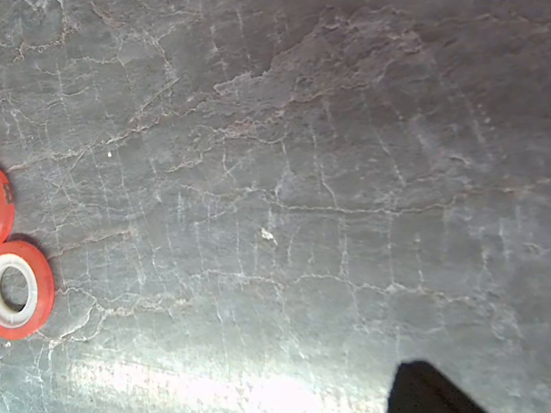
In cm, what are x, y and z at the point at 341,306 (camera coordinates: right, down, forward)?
(2.7, 4.1, 24.2)

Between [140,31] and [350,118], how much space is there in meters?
0.120

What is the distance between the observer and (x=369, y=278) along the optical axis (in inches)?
9.43

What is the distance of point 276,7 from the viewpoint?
23.5 centimetres

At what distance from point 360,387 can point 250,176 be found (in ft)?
0.330

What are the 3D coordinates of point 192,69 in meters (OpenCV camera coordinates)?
(-0.045, -0.068, 0.244)

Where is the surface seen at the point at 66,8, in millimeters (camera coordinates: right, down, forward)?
(-124, -109, 252)

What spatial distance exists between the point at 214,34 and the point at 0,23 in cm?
14.5

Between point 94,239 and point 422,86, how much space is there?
18.3 cm

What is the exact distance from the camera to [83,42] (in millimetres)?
252

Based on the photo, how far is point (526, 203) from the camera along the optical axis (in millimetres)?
228

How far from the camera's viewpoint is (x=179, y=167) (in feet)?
0.817

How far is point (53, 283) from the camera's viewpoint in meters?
0.265

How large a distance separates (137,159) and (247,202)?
65 millimetres

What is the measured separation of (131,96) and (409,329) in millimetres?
171

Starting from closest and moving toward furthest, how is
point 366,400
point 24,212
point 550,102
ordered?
point 550,102
point 366,400
point 24,212

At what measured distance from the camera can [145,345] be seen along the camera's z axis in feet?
0.852

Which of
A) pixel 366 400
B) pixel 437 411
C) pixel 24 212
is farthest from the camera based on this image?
pixel 24 212

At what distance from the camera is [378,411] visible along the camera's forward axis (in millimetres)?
244

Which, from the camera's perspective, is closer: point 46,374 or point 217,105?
point 217,105

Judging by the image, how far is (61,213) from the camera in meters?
0.262

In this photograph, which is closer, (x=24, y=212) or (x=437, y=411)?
(x=437, y=411)

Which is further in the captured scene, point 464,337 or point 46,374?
point 46,374
